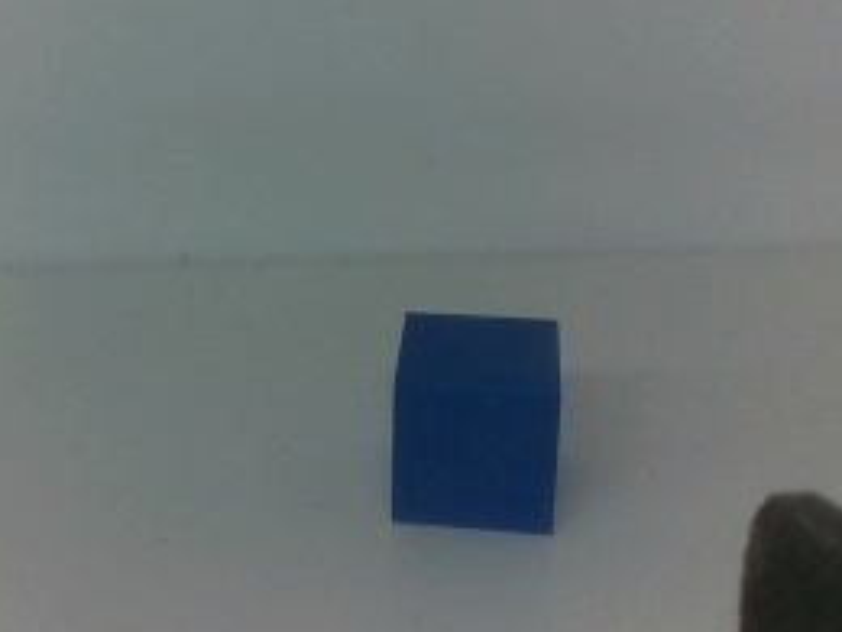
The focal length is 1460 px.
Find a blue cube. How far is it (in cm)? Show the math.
Location: (480, 364)
Opposite edges: (472, 527), (481, 320)
Apparent size = √((481 − 472)² + (527 − 320)²) = 207 px
Real size ≈ 6.7 cm
Depth = focal length × real size ÷ apparent size = 1460 × 6.7 ÷ 207 = 47.3 cm
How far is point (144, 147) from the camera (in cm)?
62.4
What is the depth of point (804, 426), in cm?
50.7
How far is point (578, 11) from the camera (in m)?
0.596
